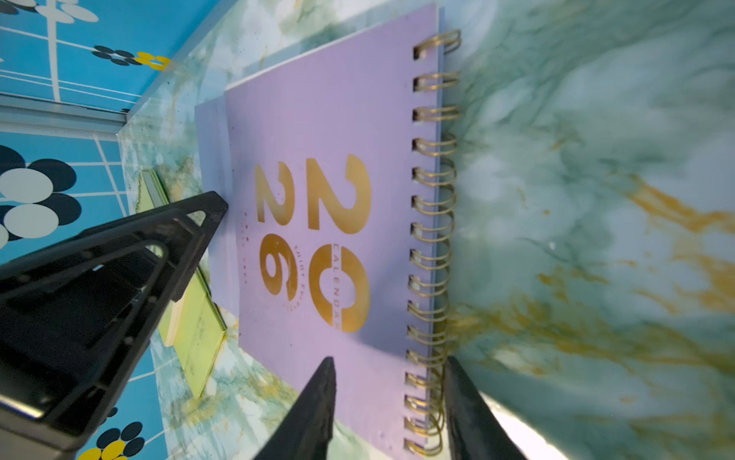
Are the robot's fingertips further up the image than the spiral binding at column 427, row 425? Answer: Yes.
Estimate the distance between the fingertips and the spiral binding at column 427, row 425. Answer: 3.0 centimetres.
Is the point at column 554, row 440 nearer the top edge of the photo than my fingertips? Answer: No.
